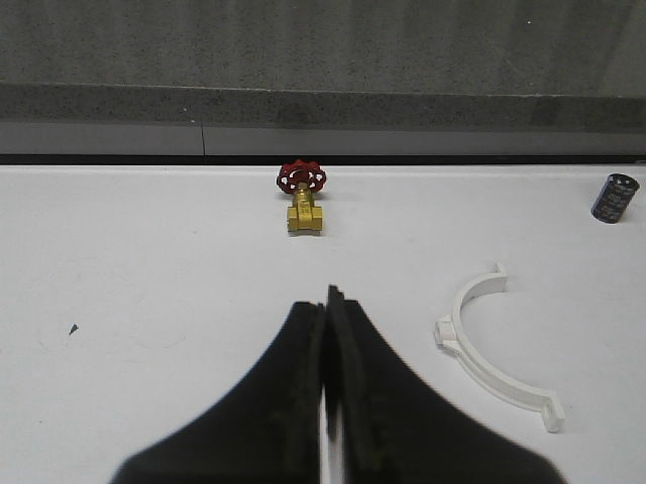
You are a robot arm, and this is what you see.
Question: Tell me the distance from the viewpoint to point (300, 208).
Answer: around 48.7 cm

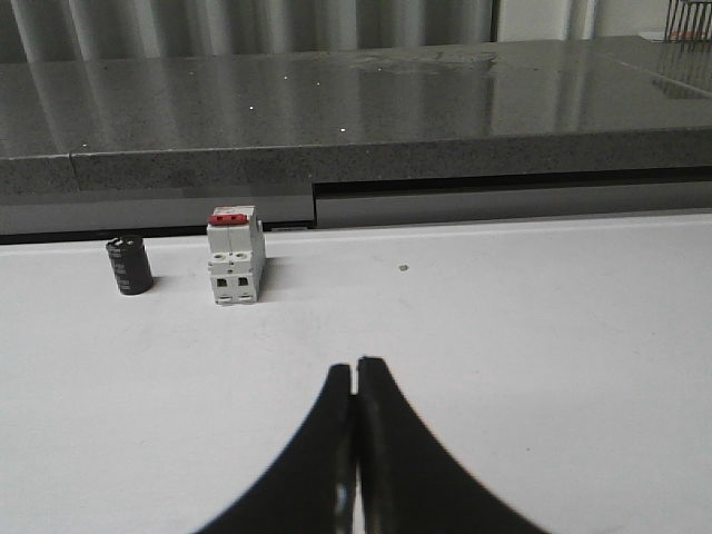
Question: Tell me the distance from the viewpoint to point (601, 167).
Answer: around 53.9 cm

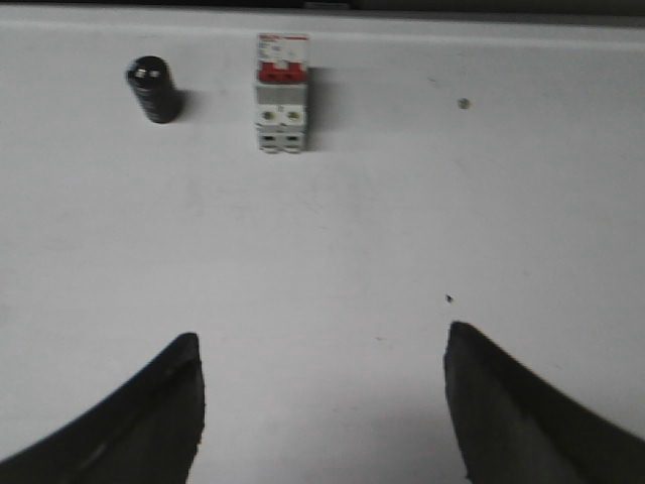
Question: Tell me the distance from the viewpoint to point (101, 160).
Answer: around 38.2 cm

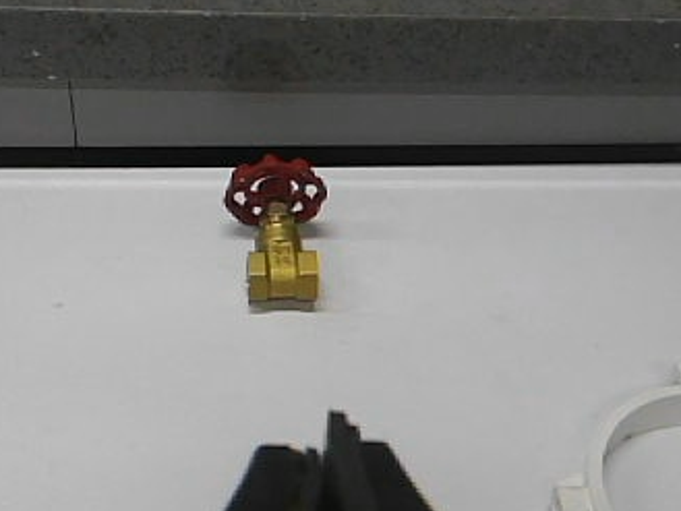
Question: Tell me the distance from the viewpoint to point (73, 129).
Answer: around 56.8 cm

